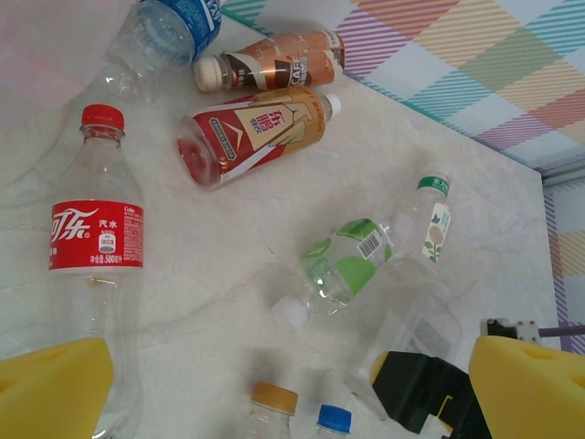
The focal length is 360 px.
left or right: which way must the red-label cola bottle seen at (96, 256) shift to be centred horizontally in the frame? right
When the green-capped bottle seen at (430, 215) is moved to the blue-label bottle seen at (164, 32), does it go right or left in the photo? left
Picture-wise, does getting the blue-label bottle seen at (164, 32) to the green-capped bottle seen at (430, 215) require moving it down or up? down
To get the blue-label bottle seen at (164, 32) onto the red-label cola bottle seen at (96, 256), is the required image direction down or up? down
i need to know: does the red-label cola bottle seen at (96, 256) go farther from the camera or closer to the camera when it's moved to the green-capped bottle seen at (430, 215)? farther
